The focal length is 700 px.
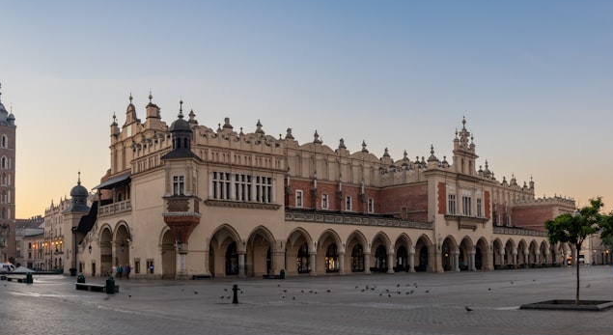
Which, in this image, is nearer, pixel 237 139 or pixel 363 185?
pixel 237 139

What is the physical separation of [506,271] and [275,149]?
102 feet

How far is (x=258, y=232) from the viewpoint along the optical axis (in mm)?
57880

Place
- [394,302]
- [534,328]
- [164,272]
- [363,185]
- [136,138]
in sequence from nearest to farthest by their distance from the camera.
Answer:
[534,328]
[394,302]
[164,272]
[136,138]
[363,185]

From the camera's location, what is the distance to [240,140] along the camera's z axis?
5809cm

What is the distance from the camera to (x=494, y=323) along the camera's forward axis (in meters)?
18.3

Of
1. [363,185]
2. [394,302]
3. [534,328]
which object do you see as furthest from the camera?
[363,185]

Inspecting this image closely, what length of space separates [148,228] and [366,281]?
60.5 feet

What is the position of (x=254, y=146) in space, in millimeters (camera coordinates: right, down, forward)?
(-4417, -1783, 58869)

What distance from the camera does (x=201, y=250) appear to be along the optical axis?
53.1 metres

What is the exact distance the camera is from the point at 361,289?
37.7 meters

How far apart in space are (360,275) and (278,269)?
29.7 feet

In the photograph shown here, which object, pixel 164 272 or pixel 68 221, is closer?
pixel 164 272

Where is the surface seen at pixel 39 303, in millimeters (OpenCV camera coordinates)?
(-10503, 5344, 26899)

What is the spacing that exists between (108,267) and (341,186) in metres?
25.8

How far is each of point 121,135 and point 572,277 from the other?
42806 millimetres

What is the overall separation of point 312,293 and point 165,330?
55.3 feet

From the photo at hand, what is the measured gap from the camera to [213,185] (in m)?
54.9

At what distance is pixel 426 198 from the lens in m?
75.9

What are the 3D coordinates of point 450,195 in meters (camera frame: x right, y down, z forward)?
(15.95, 3.13, 78.06)

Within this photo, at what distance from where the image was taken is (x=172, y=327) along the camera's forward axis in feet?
57.9

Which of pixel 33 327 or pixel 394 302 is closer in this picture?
pixel 33 327

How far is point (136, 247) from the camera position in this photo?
57.4m
